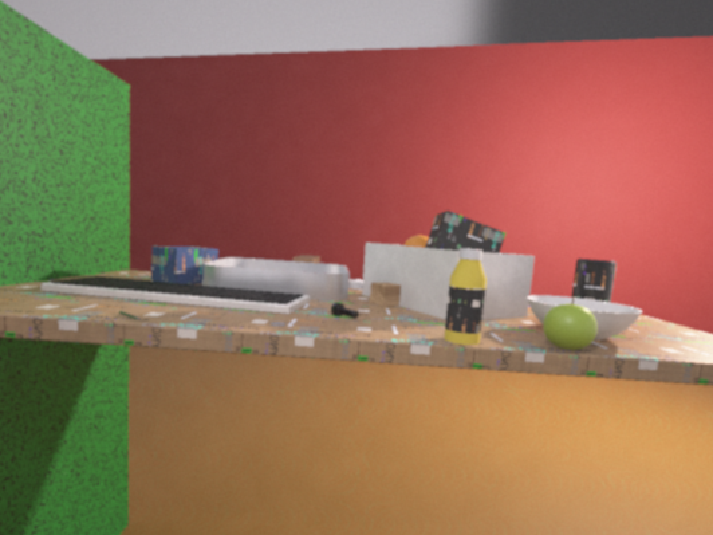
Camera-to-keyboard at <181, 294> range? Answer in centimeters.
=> 68.4 centimeters
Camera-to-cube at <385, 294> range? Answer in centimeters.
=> 79.3 centimeters
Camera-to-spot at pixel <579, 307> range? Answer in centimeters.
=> 53.3 centimeters
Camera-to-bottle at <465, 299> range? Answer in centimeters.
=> 52.9 centimeters
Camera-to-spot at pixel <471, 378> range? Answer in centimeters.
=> 269.7 centimeters
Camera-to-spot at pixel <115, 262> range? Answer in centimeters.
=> 106.3 centimeters
